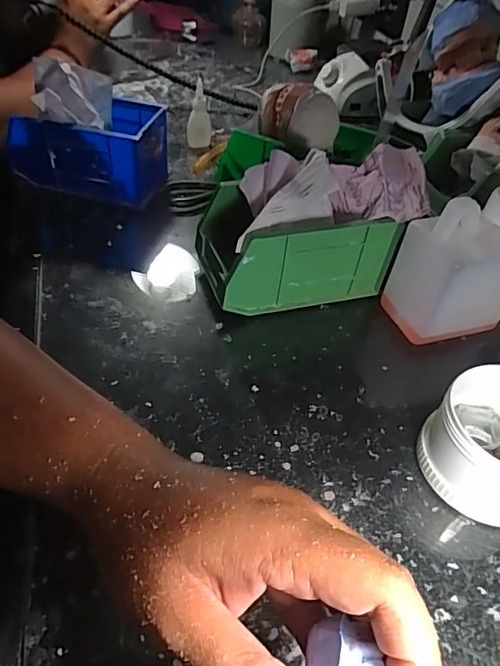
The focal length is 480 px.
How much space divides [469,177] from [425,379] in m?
0.280

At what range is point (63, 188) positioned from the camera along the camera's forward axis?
23.08 inches

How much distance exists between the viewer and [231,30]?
3.709ft

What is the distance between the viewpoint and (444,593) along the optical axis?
0.961ft

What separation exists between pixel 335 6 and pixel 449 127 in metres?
0.494

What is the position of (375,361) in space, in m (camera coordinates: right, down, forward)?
(0.108, 0.026, 0.428)

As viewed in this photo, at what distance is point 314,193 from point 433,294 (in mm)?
128

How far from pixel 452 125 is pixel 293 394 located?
415 mm

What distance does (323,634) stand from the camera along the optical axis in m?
0.185

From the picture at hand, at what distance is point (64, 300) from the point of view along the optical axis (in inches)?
17.88

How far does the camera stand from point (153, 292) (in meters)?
1.132

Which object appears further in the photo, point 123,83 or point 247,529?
point 123,83

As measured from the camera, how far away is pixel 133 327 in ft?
1.433

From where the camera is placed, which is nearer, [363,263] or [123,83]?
[363,263]

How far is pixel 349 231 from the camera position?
16.93 inches

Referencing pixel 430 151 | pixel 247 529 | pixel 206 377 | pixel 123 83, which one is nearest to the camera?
pixel 247 529

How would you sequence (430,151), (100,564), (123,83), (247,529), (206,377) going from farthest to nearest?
(123,83) → (430,151) → (206,377) → (100,564) → (247,529)

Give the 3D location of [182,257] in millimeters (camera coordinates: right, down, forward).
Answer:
(-152, -166, 1079)

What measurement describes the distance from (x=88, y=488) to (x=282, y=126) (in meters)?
0.440

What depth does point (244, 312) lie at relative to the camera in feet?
1.499

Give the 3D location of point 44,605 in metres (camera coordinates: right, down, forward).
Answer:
(-0.118, 0.157, 0.264)

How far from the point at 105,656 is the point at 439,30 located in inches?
27.18
